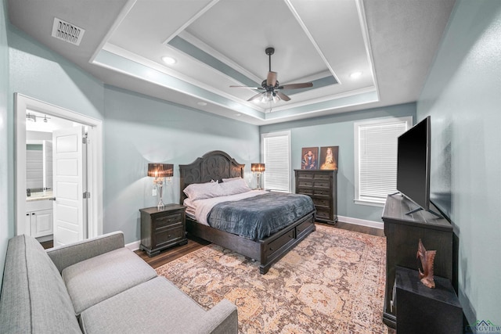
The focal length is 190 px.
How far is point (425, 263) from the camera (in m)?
1.423
